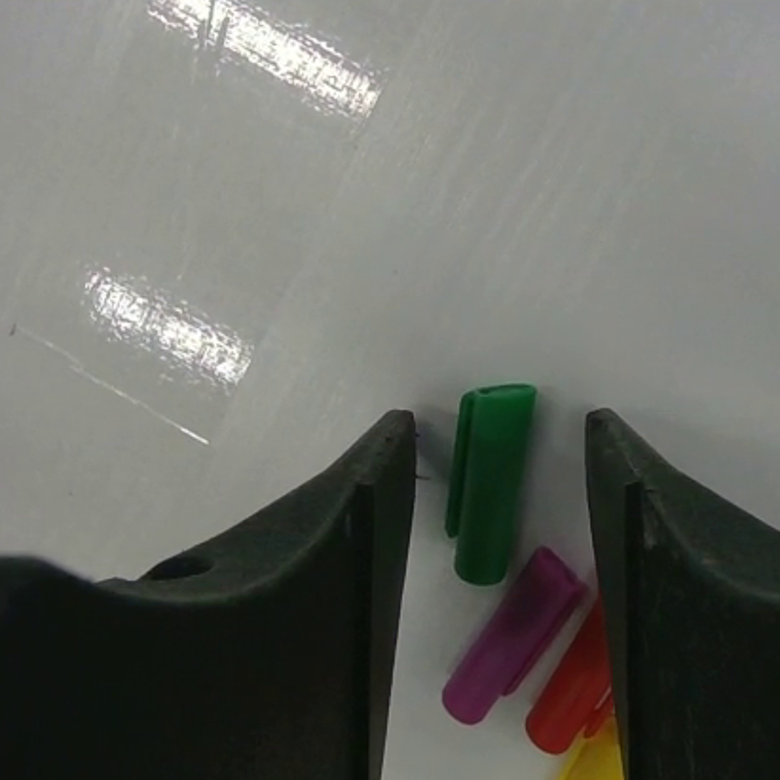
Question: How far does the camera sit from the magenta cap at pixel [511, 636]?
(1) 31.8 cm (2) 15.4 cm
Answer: (2)

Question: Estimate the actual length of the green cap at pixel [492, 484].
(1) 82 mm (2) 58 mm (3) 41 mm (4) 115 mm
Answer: (3)

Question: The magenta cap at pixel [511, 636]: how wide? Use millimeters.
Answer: 13 mm

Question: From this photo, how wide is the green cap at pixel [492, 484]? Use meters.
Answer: 0.014 m

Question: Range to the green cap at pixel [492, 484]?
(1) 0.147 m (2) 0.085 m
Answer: (1)

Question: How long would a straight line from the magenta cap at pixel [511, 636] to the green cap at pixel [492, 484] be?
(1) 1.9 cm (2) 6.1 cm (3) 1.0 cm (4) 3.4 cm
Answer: (4)

